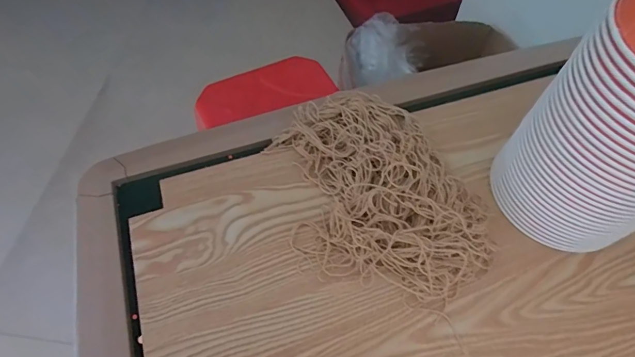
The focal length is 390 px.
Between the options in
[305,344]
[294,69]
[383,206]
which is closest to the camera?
[305,344]

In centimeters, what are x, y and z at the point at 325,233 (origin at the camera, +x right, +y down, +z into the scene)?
(0.9, 6.3, 44.6)

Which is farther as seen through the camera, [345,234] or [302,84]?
[302,84]

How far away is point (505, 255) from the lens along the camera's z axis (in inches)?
17.55

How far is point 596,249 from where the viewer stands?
438mm

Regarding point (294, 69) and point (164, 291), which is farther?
point (294, 69)

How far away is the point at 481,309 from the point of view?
0.418 meters

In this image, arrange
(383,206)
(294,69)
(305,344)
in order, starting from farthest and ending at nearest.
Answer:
(294,69), (383,206), (305,344)

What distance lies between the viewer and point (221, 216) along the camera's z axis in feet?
1.524

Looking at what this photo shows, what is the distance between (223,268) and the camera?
1.424 feet

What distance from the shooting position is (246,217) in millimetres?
467

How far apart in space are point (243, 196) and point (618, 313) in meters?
0.436

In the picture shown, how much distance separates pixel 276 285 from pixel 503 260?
25.6cm

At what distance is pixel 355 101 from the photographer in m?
0.497

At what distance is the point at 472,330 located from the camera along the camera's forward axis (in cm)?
40.7

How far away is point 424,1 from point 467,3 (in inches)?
37.47

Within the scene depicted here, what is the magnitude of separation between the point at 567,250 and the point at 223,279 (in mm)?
390

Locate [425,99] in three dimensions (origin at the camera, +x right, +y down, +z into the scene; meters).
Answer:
(0.161, -0.118, 0.586)

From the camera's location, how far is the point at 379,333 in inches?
15.83

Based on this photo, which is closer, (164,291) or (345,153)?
(164,291)

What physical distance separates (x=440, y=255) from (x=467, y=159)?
161mm

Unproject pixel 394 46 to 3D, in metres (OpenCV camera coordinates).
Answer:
(0.180, -0.312, 0.920)

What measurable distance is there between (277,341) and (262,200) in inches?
6.42
